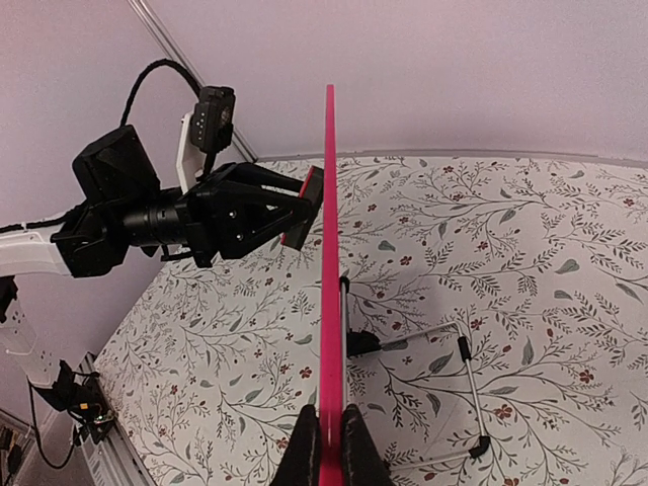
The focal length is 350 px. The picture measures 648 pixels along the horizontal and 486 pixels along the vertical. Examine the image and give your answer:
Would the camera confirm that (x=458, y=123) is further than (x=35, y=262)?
Yes

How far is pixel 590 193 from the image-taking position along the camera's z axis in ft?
1.224

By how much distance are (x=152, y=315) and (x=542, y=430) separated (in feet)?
2.410

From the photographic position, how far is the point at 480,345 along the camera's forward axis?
0.333 meters

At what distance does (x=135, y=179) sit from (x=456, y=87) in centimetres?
47.7

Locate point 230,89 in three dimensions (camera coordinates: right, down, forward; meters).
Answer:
(-0.076, -0.121, 0.250)

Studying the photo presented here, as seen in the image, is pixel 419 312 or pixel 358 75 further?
pixel 358 75

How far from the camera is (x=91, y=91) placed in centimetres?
65.4

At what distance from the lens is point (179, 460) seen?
39.8cm

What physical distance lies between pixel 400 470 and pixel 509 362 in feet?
0.505

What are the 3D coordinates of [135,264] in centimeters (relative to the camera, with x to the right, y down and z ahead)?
(-50.4, 6.1, 81.6)

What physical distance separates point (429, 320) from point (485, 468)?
183 millimetres

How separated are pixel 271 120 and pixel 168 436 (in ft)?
2.371

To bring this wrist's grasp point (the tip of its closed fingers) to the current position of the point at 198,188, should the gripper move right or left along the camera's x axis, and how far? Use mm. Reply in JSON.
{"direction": "left", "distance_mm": 107}

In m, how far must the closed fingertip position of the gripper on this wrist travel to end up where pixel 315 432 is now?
0.019

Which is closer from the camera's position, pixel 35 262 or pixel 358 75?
pixel 35 262

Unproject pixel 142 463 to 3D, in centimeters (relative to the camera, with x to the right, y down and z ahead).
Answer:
(-29.3, 35.3, 41.7)

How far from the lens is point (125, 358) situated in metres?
0.629

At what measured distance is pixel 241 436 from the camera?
389mm

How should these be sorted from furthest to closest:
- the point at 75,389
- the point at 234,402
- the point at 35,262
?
1. the point at 75,389
2. the point at 234,402
3. the point at 35,262

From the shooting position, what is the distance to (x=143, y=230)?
29.9 cm

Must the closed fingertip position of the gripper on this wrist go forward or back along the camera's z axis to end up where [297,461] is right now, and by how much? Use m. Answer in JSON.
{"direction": "back", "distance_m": 0.029}

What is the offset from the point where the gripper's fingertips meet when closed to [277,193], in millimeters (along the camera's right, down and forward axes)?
(-40, -90, 178)

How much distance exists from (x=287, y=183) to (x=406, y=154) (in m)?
0.401

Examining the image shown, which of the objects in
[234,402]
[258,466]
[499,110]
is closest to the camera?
[258,466]

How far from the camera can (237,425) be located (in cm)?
40.3

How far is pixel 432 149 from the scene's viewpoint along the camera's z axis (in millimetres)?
618
